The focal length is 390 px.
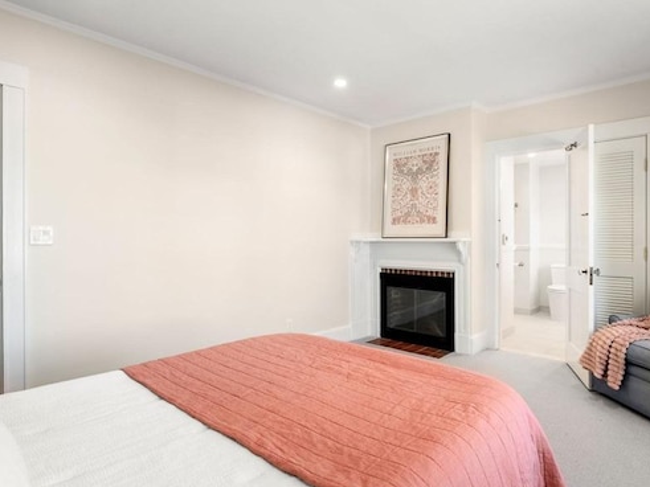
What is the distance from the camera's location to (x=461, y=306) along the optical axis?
13.1 feet

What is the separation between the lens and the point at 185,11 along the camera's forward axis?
251 centimetres

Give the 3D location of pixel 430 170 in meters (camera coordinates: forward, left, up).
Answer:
(4.21, -1.19, 0.81)

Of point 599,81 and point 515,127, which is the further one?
point 515,127

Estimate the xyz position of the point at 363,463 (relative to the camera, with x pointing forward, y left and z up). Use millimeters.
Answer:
(937, -98, -545)

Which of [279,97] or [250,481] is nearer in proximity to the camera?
[250,481]

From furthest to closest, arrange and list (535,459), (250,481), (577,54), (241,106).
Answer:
(241,106) > (577,54) > (535,459) > (250,481)

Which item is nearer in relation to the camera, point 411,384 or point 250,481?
point 250,481

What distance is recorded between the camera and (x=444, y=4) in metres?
2.30

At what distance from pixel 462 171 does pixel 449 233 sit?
672 mm

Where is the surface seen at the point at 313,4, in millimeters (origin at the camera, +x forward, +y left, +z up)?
(2382, 62, 1447)

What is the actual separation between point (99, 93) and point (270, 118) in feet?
4.67

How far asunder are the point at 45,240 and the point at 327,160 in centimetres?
265

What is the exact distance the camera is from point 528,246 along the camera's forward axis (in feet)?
20.2

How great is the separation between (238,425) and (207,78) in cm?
301

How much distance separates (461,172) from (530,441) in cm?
318

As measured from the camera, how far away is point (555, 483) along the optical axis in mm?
1263

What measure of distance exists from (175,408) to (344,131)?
12.4ft

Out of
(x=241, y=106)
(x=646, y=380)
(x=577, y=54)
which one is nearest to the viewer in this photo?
(x=646, y=380)

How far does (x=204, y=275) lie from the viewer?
334cm

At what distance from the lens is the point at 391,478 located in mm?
865

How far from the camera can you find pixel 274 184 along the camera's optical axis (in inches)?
151

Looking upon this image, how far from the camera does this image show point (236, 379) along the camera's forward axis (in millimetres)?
1586
